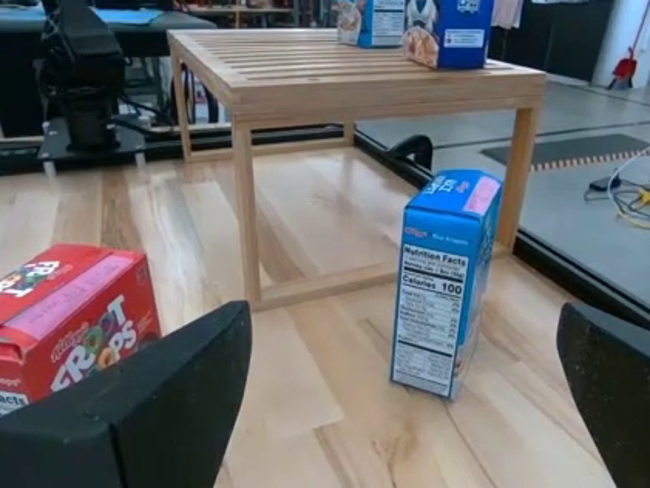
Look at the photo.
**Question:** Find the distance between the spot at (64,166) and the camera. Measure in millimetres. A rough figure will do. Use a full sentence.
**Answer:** From the viewpoint of this photo, the spot at (64,166) is 645 mm away.

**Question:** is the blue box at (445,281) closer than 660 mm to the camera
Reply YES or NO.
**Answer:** YES

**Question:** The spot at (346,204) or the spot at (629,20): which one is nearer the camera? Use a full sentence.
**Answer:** Between the spot at (346,204) and the spot at (629,20), the lens is nearest to the spot at (346,204).

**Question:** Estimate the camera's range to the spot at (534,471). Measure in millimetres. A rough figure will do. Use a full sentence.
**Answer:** The picture puts the spot at (534,471) at a depth of 253 mm.

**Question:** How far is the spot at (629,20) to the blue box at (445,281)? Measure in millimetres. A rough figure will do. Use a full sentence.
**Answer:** In the real scene, the spot at (629,20) and the blue box at (445,281) are separated by 5937 mm, point to point.

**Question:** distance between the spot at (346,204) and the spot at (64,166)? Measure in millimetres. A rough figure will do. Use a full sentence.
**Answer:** A straight line from the spot at (346,204) to the spot at (64,166) would be 362 mm long.

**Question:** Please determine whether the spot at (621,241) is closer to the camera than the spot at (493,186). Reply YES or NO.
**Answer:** NO

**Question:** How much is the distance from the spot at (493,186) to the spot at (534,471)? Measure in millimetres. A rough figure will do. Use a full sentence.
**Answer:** The distance of the spot at (493,186) from the spot at (534,471) is about 158 mm.

